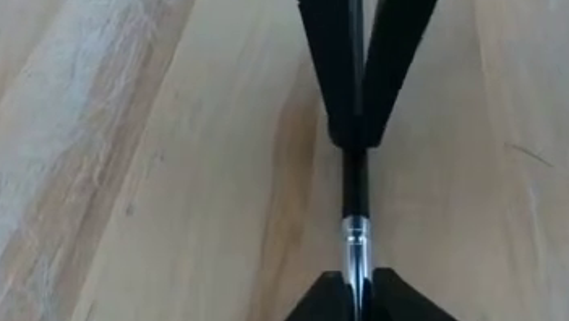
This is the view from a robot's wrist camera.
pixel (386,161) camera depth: 103 millimetres
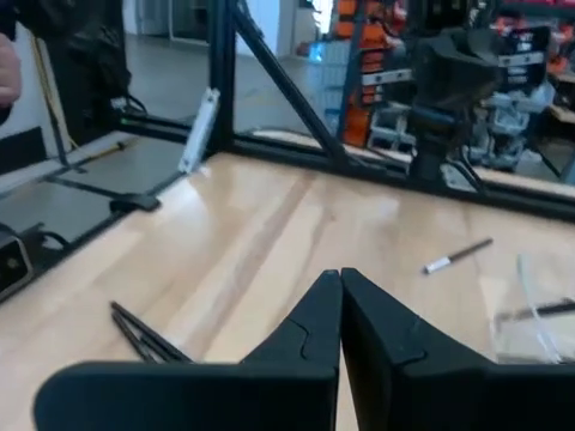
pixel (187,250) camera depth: 419 millimetres
